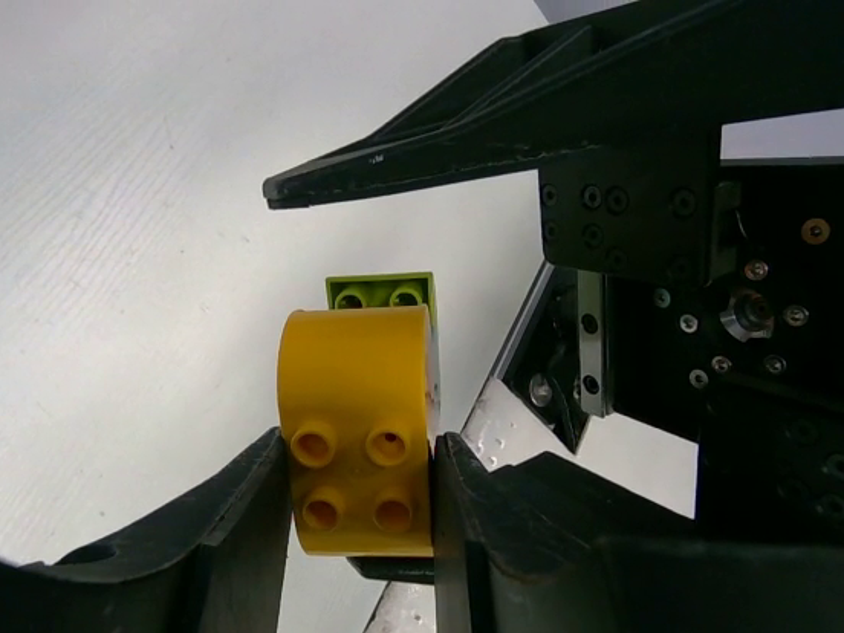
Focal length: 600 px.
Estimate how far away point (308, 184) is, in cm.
11.9
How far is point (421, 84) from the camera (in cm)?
47.4
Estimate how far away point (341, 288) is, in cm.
17.3
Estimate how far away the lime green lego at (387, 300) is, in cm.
17.4
